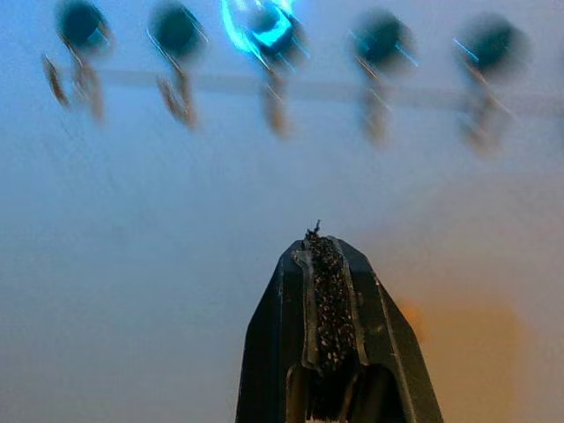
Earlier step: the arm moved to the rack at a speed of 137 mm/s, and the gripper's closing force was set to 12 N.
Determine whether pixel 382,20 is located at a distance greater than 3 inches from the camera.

yes

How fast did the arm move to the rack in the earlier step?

The arm moved to the rack at 137 mm/s.

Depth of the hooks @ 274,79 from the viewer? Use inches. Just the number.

6.4

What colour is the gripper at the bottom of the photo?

Mostly black

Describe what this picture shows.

A black gripper with a dark, rough-textured strip points toward a pale surface, with a blurry row of dark round pieces with metallic hooks along the top.

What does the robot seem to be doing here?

It seems to be moving its empty gripper near a row of hooks on a pale surface.

